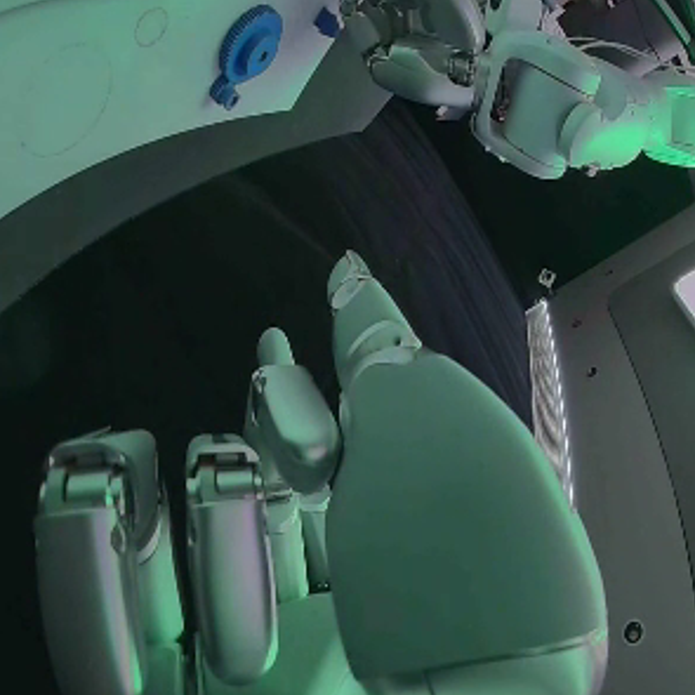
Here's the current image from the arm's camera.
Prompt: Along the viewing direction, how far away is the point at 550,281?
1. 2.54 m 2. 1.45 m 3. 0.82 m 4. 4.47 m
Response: 1

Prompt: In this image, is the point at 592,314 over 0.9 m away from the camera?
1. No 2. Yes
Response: 2

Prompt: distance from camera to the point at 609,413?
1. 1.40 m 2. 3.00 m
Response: 1

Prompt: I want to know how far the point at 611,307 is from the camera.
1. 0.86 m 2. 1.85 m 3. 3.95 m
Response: 2

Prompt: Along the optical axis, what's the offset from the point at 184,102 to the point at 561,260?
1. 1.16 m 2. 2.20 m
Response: 2

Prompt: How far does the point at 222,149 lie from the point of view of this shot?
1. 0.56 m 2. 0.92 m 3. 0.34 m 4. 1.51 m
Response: 3

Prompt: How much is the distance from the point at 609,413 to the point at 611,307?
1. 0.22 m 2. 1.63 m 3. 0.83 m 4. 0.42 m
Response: 3

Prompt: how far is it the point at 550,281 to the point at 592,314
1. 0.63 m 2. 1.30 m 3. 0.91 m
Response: 1

